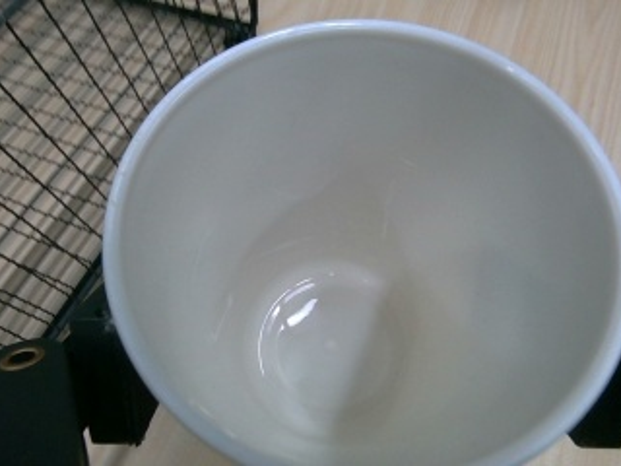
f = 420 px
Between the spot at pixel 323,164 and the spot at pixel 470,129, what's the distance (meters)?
0.029 m
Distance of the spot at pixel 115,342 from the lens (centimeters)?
6.7 cm
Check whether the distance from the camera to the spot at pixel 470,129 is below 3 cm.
no
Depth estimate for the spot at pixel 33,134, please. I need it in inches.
8.9 in
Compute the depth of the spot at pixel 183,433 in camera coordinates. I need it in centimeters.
15.7 cm
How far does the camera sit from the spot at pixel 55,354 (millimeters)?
63 mm
